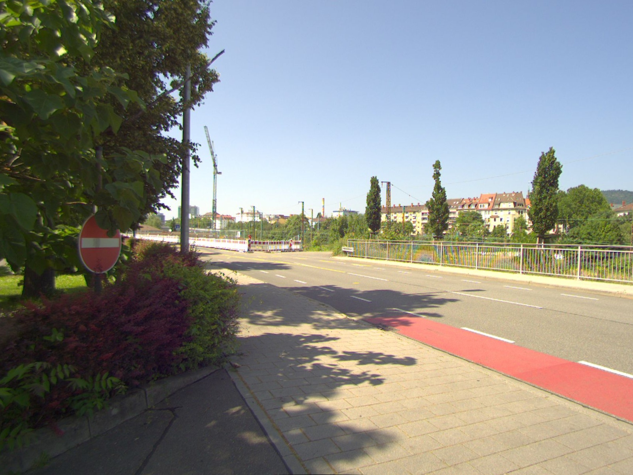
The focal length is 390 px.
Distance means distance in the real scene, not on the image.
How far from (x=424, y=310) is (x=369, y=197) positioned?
23089mm

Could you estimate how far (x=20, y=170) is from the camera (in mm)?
3966

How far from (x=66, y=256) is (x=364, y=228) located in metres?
40.6

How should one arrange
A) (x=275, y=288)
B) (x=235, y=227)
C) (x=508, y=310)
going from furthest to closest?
1. (x=235, y=227)
2. (x=275, y=288)
3. (x=508, y=310)

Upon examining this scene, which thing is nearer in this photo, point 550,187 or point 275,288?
point 275,288

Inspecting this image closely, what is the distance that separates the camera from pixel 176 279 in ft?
12.6

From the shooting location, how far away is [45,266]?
165 inches

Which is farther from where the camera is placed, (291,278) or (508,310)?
(291,278)

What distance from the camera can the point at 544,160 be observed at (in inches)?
700

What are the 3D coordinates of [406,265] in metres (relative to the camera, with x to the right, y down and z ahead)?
(4.80, 1.42, 20.72)

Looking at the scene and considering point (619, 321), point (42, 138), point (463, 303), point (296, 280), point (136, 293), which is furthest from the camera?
point (296, 280)

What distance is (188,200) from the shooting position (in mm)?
8345

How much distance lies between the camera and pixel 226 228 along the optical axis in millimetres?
42631

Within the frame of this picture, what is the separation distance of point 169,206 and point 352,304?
4345mm

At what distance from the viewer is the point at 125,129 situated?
7.15 m

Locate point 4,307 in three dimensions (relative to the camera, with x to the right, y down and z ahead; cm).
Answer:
(-478, 104, 603)

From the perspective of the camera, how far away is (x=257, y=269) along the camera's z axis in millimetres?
16762

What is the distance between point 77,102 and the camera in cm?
290

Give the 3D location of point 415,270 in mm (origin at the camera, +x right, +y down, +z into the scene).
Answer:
(4454, 1443, 17467)

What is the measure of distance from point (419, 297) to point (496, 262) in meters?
11.0

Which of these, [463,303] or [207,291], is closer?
[207,291]

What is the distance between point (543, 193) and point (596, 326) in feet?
42.3

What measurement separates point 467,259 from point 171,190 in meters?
18.6
